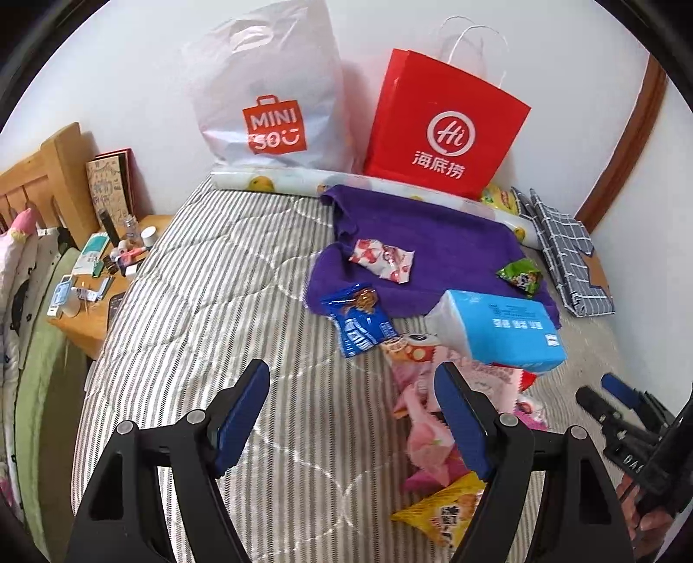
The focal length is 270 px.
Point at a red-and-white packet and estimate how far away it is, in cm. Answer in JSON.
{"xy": [390, 263], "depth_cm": 30.3}
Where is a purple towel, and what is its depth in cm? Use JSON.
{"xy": [460, 251], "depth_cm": 39.6}
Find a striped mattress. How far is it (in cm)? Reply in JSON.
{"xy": [215, 298], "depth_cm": 25.2}
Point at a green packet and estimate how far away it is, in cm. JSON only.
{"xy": [523, 274], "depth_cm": 32.9}
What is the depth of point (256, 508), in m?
0.140
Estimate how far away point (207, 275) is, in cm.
26.8
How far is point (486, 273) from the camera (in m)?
0.376
